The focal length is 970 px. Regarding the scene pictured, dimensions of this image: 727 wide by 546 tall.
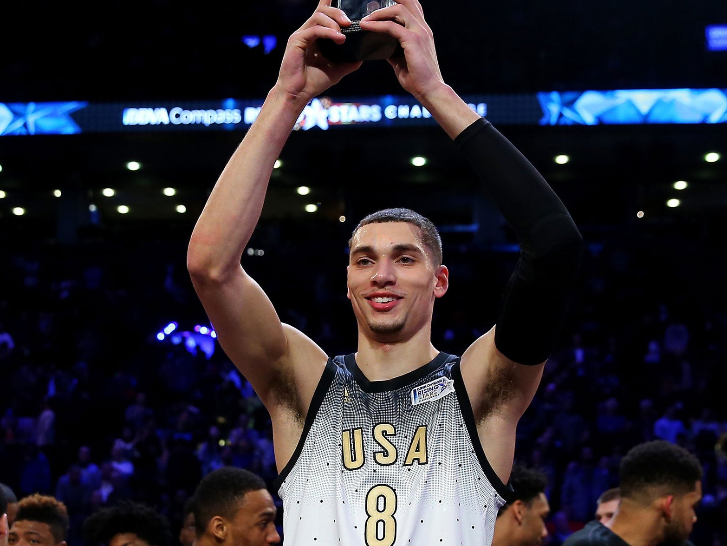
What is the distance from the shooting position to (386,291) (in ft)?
7.63

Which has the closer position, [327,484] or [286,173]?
[327,484]

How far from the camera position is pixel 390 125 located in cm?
1524

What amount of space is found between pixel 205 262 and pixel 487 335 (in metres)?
0.69

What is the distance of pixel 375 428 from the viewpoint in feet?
7.45

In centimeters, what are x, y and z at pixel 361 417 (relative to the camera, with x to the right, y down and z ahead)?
(0, 34, 229)

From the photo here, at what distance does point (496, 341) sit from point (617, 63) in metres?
14.6

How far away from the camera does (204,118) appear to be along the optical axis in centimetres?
1543

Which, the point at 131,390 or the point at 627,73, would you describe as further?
the point at 627,73

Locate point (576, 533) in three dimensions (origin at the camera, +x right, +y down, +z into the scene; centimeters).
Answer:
(85, 104, 389)

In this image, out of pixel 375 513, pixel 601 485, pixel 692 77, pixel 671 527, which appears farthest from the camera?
pixel 692 77

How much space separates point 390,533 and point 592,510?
817 centimetres

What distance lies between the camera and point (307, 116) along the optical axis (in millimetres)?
15298

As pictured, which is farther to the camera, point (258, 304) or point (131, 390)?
point (131, 390)

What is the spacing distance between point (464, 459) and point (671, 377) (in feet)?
35.3

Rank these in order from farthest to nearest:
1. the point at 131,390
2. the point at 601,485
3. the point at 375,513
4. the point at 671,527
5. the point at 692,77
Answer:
the point at 692,77 → the point at 131,390 → the point at 601,485 → the point at 671,527 → the point at 375,513

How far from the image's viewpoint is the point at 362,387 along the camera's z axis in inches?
92.0

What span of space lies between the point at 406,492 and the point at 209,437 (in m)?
9.53

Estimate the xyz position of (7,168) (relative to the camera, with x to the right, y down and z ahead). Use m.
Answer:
(-6.55, -1.92, 17.88)

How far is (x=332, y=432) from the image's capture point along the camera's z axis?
89.9 inches

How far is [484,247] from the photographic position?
16.0 meters

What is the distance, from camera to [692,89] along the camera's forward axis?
48.9ft

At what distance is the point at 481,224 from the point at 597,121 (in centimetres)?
359
